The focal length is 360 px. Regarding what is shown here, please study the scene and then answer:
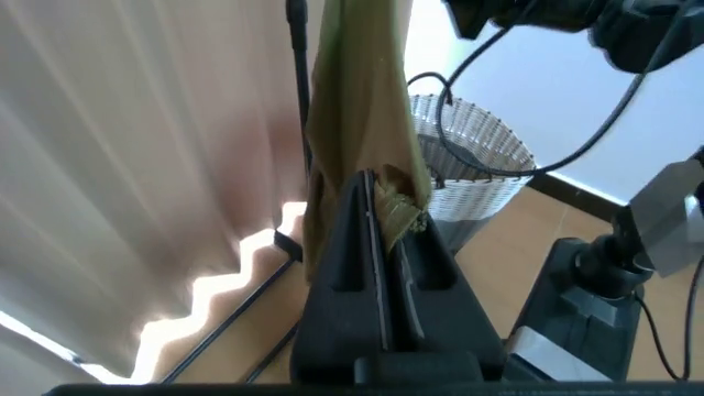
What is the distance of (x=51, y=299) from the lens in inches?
25.89

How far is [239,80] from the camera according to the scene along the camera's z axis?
79.8cm

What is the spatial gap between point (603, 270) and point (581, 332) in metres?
0.10

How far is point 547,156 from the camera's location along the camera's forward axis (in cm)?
132.8

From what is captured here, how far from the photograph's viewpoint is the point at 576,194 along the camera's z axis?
131.5 centimetres

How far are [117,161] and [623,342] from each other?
0.89 meters

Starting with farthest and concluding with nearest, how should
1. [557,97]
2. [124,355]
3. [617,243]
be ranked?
1. [557,97]
2. [124,355]
3. [617,243]

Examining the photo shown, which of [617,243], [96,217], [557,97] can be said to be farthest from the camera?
[557,97]

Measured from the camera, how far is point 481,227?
95.5 cm

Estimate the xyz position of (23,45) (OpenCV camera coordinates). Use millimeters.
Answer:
(-452, -211, 493)

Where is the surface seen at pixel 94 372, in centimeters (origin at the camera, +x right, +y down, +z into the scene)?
(-58.8, 40.0, 81.2)

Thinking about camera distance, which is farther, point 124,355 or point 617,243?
point 124,355

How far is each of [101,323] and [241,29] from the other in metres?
0.71

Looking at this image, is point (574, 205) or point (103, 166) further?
point (574, 205)

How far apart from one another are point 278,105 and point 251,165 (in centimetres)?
17.7

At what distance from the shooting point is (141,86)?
598 millimetres

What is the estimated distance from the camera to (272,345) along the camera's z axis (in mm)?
983

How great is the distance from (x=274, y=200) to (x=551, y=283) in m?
0.80

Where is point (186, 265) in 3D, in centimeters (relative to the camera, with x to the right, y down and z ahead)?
(-43.7, 18.0, 95.0)

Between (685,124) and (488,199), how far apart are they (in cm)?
68.9

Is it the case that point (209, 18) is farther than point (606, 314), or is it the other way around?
point (209, 18)

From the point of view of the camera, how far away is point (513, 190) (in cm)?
83.7

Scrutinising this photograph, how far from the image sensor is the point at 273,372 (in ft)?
3.08
